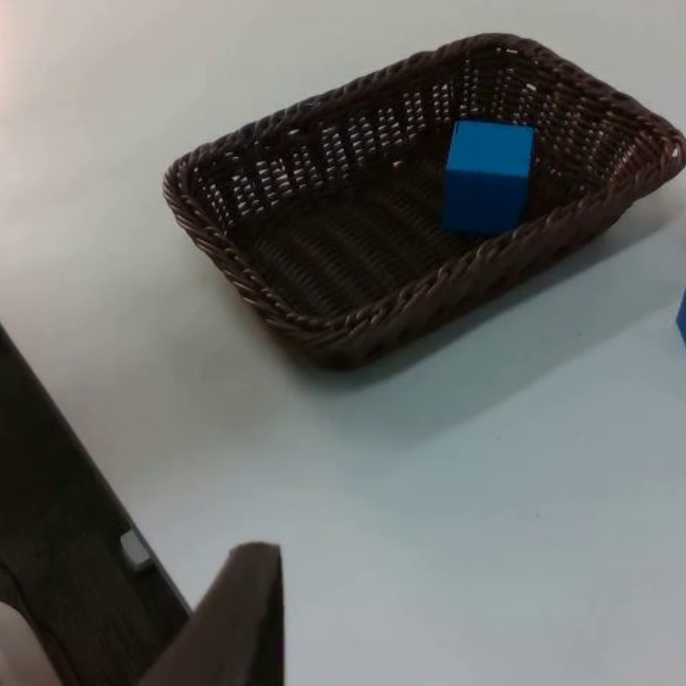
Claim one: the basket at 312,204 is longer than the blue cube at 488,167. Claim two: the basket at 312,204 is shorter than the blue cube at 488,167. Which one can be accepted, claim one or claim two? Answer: Claim one.
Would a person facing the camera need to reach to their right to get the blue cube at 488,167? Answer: No.
